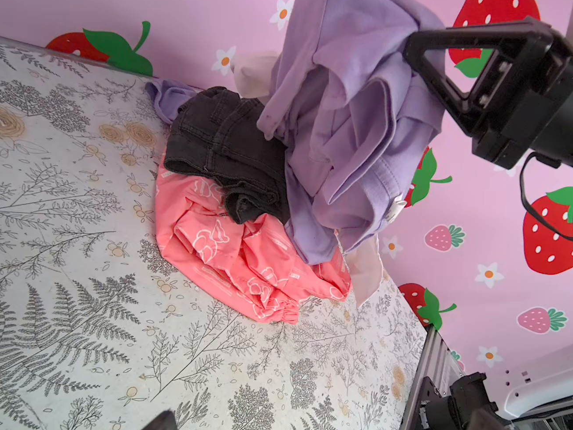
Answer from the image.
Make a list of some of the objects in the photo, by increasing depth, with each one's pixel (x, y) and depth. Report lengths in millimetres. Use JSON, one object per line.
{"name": "black denim garment", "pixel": [215, 135], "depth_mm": 395}
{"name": "coral pink garment", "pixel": [253, 268], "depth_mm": 395}

